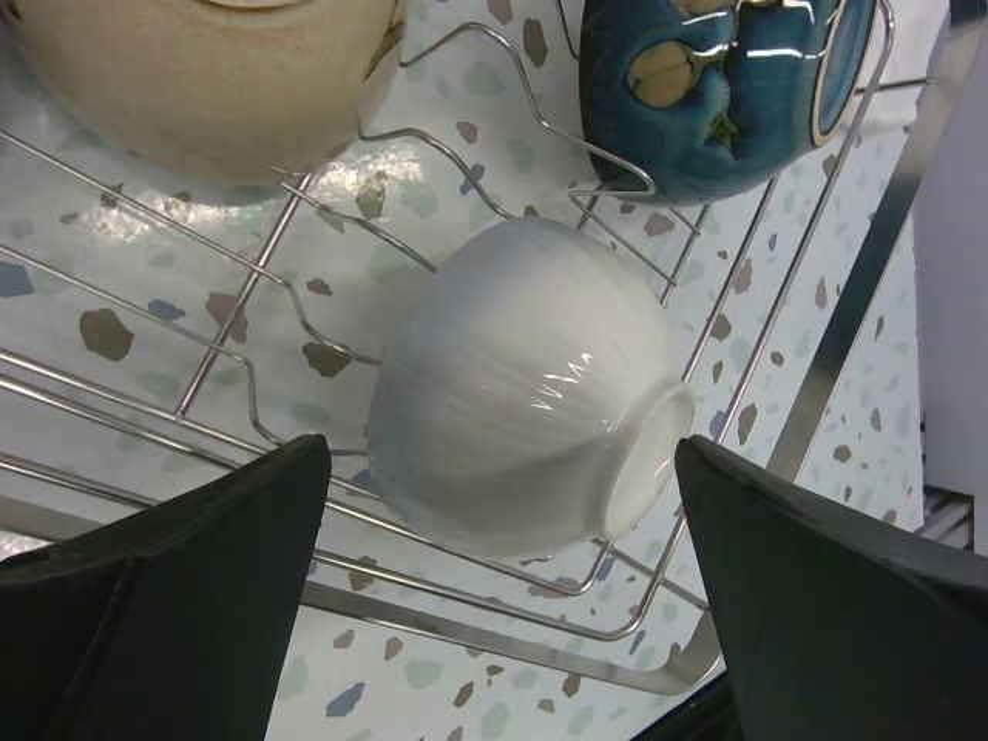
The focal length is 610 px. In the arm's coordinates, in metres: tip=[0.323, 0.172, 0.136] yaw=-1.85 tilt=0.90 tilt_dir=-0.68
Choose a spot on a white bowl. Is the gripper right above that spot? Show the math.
White bowl: at (533, 408)
Where the gripper would land: (478, 444)
Offset right in the image ≈ 0.013 m
Offset up in the image ≈ 0.009 m
Image right, in the arm's axes = (cos(yaw), sin(yaw)) = (cos(-1.85), sin(-1.85)) = (-0.276, -0.961)
Image up, in the arm's axes = (-sin(yaw), cos(yaw)) = (0.961, -0.276)
Move = offset right × image right + offset up × image up = 0.013 × (-0.276, -0.961) + 0.009 × (0.961, -0.276) = (0.005, -0.015) m
New position = tip + move = (0.323, 0.172) + (0.005, -0.015) = (0.328, 0.157) m
Distance to move = √(0.005² + (-0.015)²) = 0.016 m
Lined up (within 0.02 m)? 0.016 < 0.02, so yes
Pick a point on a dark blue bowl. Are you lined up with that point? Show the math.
Dark blue bowl: at (704, 91)
Where the gripper would land: (478, 444)
Offset right in the image ≈ 0.075 m
Offset up in the image ≈ 0.104 m
Image right, in the arm's axes = (cos(yaw), sin(yaw)) = (cos(-1.85), sin(-1.85)) = (-0.276, -0.961)
Image up, in the arm's axes = (-sin(yaw), cos(yaw)) = (0.961, -0.276)
Move = offset right × image right + offset up × image up = 0.075 × (-0.276, -0.961) + 0.104 × (0.961, -0.276) = (0.079, -0.101) m
New position = tip + move = (0.323, 0.172) + (0.079, -0.101) = (0.402, 0.071) m
Distance to move = √(0.079² + (-0.101)²) = 0.128 m
Lined up (within 0.02 m)? 0.128 ≥ 0.02, so no
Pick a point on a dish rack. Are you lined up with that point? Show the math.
Dish rack: at (162, 425)
Where the gripper would land: (478, 444)
Offset right in the image ≈ -0.081 m
Offset up in the image ≈ -0.004 m
Image right, in the arm's axes = (cos(yaw), sin(yaw)) = (cos(-1.85), sin(-1.85)) = (-0.276, -0.961)
Image up, in the arm's axes = (-sin(yaw), cos(yaw)) = (0.961, -0.276)
Move = offset right × image right + offset up × image up = -0.081 × (-0.276, -0.961) + (-0.004) × (0.961, -0.276) = (0.019, 0.079) m
New position = tip + move = (0.323, 0.172) + (0.019, 0.079) = (0.342, 0.251) m
Distance to move = √(0.019² + 0.079²) = 0.081 m
Lined up (within 0.02 m)? 0.081 ≥ 0.02, so no
